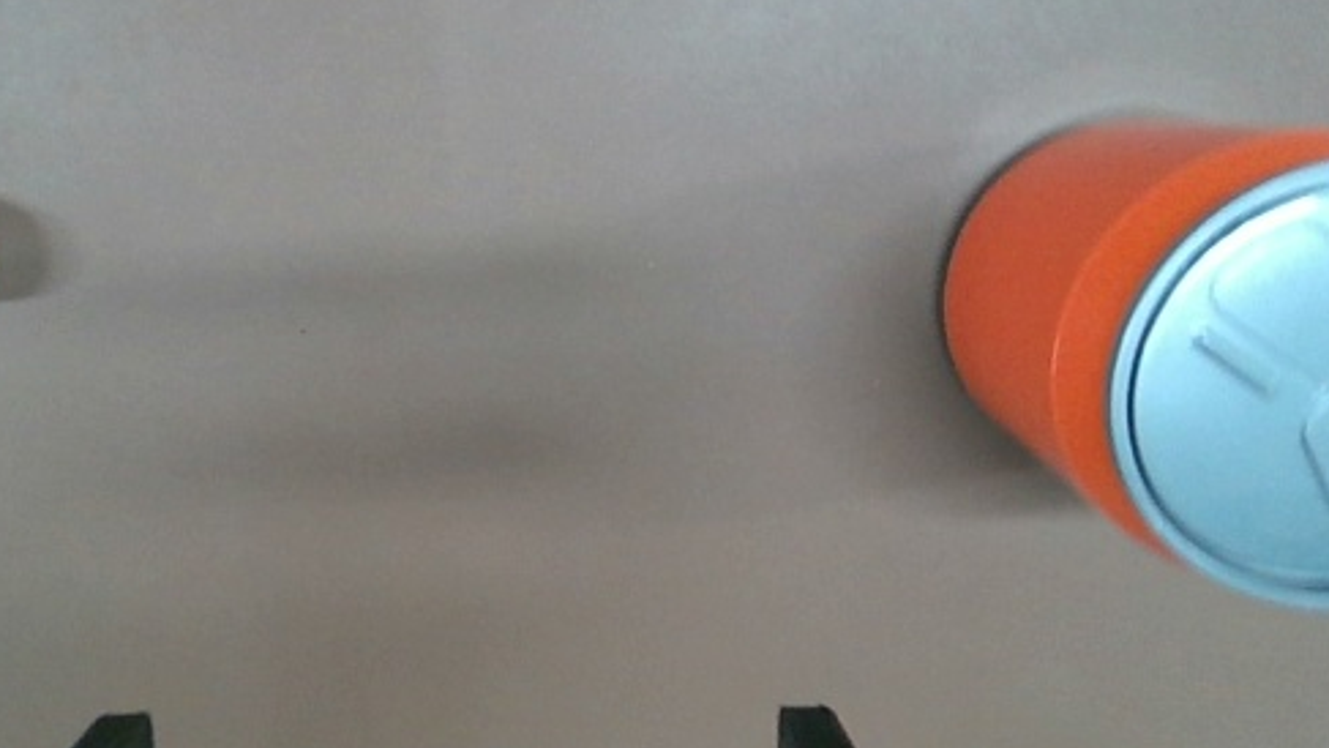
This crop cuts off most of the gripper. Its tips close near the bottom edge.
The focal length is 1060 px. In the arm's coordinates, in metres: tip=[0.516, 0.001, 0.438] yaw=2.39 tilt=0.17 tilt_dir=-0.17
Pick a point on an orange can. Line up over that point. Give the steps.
Orange can: pixel (1188, 367)
Going straight down, the gripper lands at: (622, 284)
Offset right in the picture ≈ 0.214 m
Offset up in the picture ≈ 0.003 m
Picture right, in the arm's axes = (cos(yaw), sin(yaw)) = (cos(2.39), sin(2.39)) = (-0.731, 0.683)
Picture up, in the arm's axes = (-sin(yaw), cos(yaw)) = (-0.683, -0.731)
Move = offset right × picture right + offset up × picture up = 0.214 × (-0.731, 0.683) + 0.003 × (-0.683, -0.731) = (-0.158, 0.144) m
New position = tip + move = (0.516, 0.001) + (-0.158, 0.144) = (0.358, 0.145) m
Distance to move = √((-0.158)² + 0.144²) = 0.214 m
Lined up already (within 0.02 m)? 0.214 ≥ 0.02, so no
